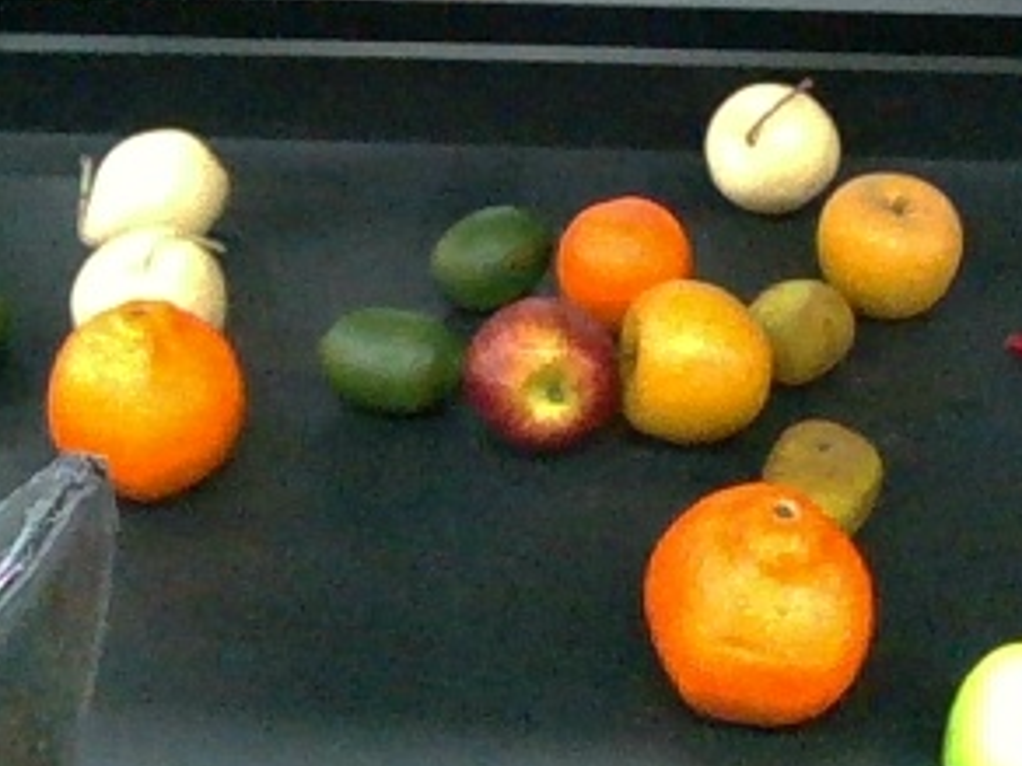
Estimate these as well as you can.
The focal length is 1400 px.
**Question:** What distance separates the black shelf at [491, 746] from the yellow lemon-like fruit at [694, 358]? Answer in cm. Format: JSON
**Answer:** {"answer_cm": 22.4}

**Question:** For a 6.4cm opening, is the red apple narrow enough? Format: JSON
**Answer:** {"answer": false}

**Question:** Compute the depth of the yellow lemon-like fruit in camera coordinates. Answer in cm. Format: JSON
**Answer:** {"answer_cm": 72.1}

